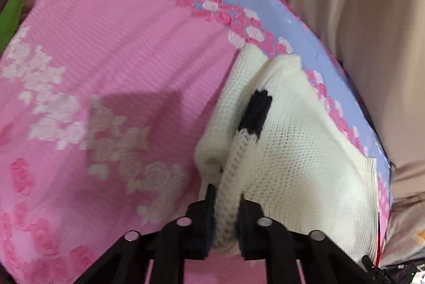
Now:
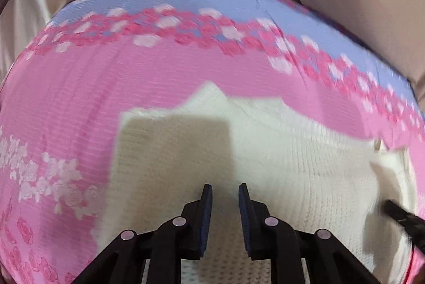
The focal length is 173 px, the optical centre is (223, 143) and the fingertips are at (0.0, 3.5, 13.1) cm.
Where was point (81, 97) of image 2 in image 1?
[164, 59]
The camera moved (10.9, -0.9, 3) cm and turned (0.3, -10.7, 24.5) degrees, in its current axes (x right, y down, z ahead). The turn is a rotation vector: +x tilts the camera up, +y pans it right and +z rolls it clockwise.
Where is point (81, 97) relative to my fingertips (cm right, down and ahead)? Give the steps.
In image 1: (164, 59)
Lens distortion: too large to triangulate
Estimated depth ≈ 15.5 cm
Right of the camera ≈ -17.7 cm
Down from the camera ≈ -5.7 cm
From the fingertips = (right, down, depth) - fingertips = (-17.7, -5.7, 15.5) - (0.0, 3.5, 13.1) = (-17.7, -9.2, 2.4) cm
Would the fingertips close on that exact spot? no
